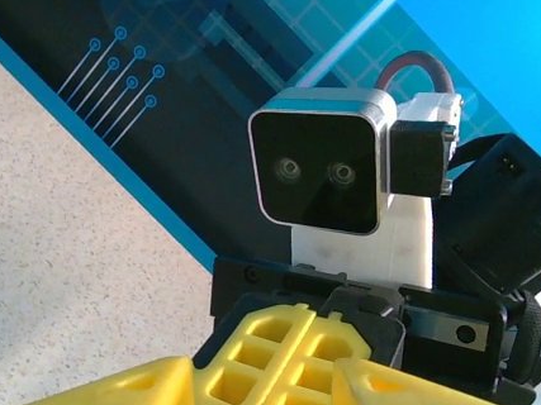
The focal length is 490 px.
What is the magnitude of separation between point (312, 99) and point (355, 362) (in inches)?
3.69

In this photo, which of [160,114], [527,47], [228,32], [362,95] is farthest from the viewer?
[160,114]

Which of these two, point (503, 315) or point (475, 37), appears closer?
point (503, 315)

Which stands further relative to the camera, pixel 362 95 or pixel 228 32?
pixel 228 32

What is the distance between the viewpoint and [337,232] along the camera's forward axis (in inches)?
6.48

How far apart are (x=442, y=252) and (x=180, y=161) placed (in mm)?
538

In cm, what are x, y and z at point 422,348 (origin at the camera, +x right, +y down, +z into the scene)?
(5.0, 4.9, 16.5)

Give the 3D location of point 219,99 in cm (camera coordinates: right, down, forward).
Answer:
(-7.0, -14.1, 67.2)

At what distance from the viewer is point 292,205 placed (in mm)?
166

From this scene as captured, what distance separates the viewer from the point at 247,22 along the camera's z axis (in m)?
0.635

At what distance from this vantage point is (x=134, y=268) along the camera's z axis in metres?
0.564

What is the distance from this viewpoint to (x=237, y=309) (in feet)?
0.502

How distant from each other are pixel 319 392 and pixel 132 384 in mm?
57

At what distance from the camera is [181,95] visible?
2.232 feet

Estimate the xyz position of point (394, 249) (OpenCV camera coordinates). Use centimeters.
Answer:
(4.3, 1.6, 17.1)

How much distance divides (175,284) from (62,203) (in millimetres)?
163

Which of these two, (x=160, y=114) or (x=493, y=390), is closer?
(x=493, y=390)

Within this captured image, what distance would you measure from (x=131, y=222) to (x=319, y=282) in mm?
490

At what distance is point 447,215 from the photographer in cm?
22.3

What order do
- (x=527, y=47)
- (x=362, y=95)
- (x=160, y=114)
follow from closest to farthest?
(x=362, y=95), (x=527, y=47), (x=160, y=114)

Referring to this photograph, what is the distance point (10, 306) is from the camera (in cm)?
40.9

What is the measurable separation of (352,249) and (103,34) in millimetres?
617

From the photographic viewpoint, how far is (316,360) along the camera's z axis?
13.1 cm
